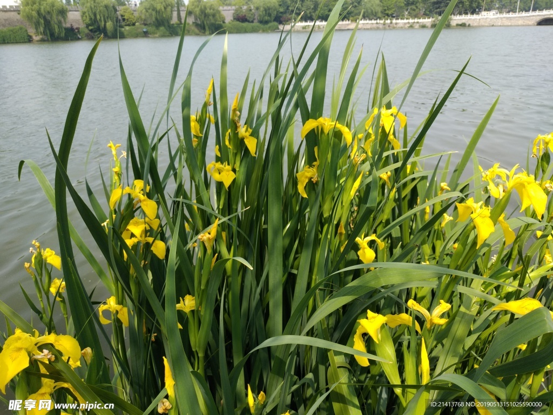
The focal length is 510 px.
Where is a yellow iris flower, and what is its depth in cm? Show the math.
Location: (519, 185)
Endpoints: (480, 167), (546, 202)
Span in pixels = √((546 - 480)² + (202 - 167)²) = 75 px
Actual span ≈ 9.4 cm
Depth = focal length · actual span / span in pixels = 510 · 9.4 / 75 = 63.9 cm
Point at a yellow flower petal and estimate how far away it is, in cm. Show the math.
Location: (520, 306)
Endpoints: (491, 308), (543, 305)
Span in pixels = √((543 - 491)² + (308 - 305)²) = 52 px
Actual span ≈ 6.4 cm
Depth = focal length · actual span / span in pixels = 510 · 6.4 / 52 = 62.8 cm
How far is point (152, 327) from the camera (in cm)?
66.0
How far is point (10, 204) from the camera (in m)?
0.809
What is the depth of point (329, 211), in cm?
65.7
